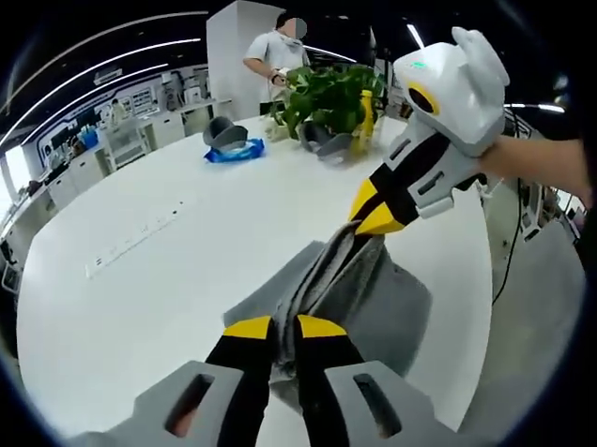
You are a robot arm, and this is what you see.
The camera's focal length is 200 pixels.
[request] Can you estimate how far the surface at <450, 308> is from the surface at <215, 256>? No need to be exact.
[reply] 35 centimeters
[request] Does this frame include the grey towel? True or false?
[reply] True
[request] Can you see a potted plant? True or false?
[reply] True
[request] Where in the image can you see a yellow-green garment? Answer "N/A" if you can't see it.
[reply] N/A
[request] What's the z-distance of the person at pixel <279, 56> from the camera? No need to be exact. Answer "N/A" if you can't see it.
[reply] 110 centimeters
